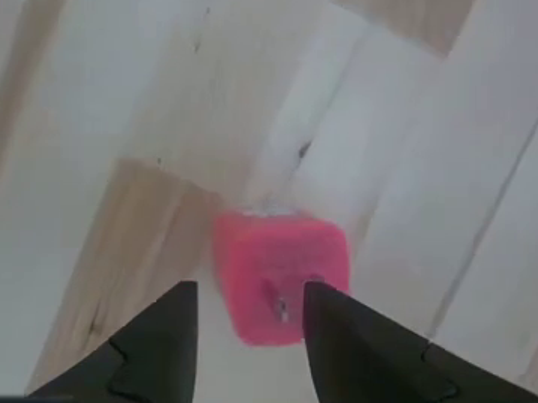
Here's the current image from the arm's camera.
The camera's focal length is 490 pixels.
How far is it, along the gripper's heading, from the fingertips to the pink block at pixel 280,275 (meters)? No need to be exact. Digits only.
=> 0.02
